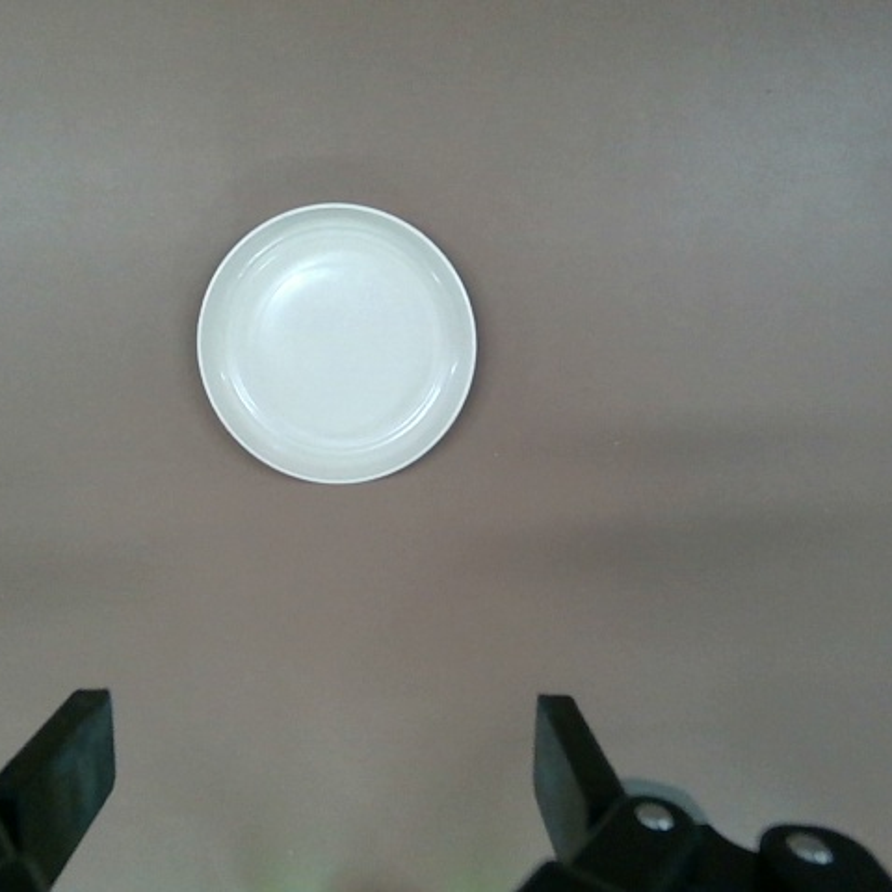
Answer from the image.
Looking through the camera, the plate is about 20.8 in away.
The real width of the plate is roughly 7.8 in.
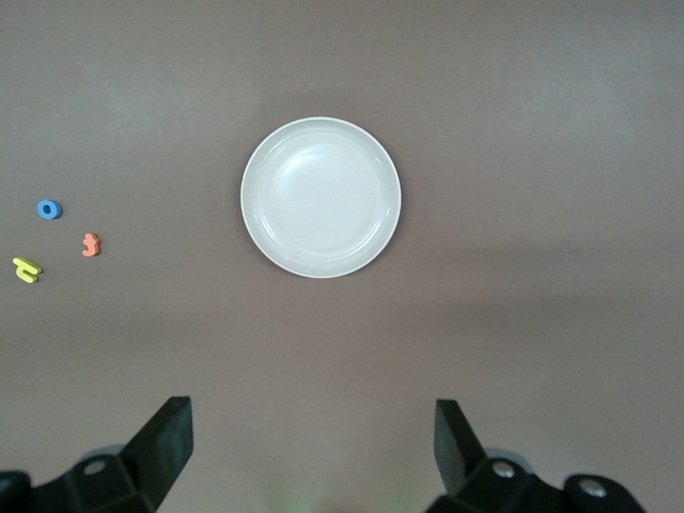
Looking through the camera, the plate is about 20.8 in away.
